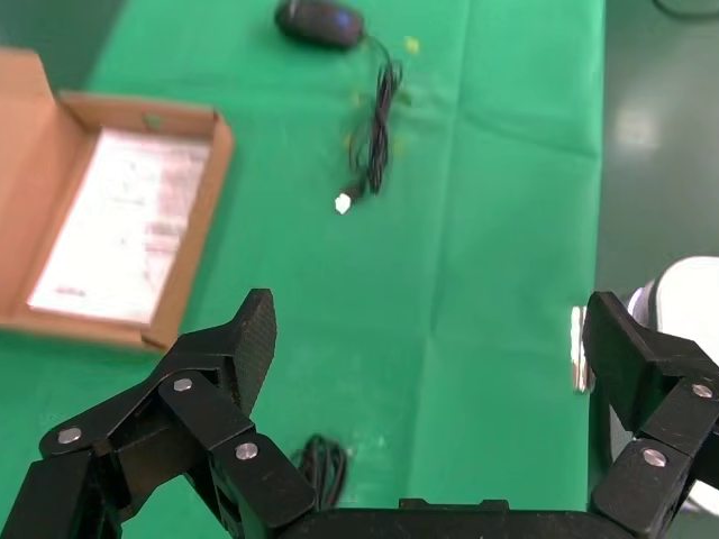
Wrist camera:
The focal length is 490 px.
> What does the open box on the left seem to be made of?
Brown cardboard
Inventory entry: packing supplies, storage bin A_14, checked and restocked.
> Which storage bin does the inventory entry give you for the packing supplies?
The packing supplies are in storage bin A_14.
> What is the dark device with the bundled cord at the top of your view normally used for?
Controlling a computer's pointer
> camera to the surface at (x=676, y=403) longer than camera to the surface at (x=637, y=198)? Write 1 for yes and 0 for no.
0
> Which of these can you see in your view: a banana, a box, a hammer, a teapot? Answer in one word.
Box
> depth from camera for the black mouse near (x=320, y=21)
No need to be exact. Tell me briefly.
56 cm or so.
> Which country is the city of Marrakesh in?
Morocco
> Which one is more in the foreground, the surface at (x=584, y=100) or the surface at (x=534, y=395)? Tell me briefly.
The surface at (x=534, y=395), by the look of it.
